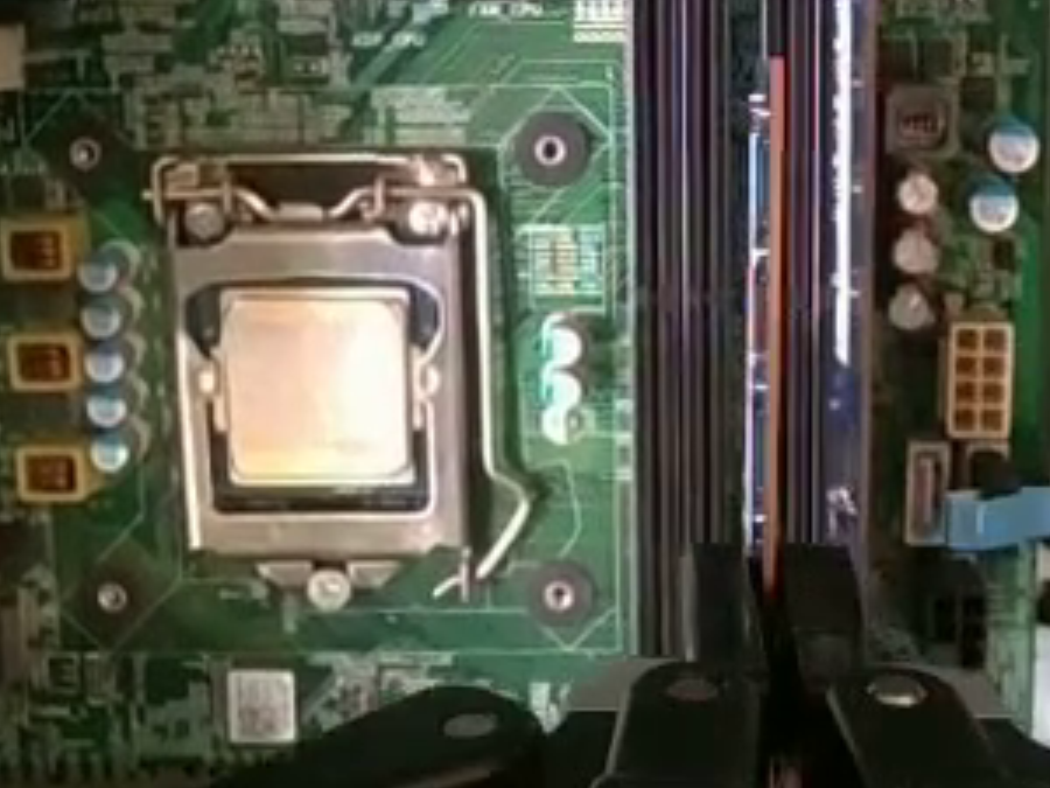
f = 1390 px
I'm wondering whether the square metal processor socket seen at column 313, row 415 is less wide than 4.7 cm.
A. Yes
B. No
A

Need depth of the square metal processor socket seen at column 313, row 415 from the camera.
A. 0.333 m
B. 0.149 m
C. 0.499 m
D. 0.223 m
D

